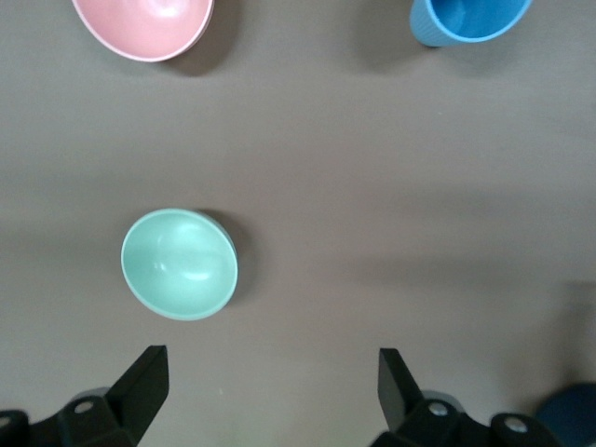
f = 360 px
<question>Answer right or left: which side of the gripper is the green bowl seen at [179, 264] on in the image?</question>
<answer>left</answer>
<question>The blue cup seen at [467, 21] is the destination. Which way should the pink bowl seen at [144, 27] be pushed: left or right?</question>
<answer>right</answer>
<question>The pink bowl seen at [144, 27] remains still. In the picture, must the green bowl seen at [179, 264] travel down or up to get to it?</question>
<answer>up</answer>
